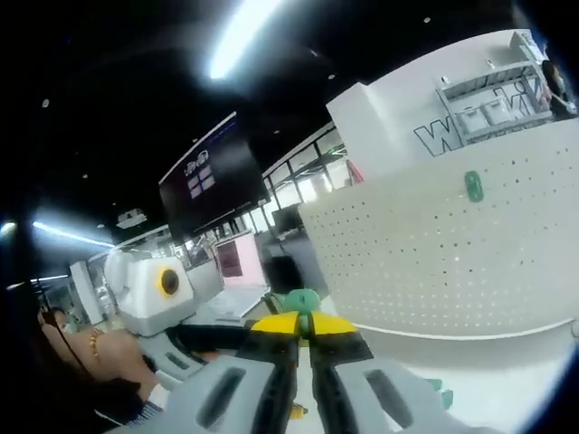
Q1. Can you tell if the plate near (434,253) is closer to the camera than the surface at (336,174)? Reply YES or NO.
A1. YES

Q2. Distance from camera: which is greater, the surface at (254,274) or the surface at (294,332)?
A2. the surface at (254,274)

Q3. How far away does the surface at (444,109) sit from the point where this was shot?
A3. approximately 1637 millimeters

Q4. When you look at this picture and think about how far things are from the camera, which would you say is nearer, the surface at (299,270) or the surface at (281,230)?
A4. the surface at (299,270)

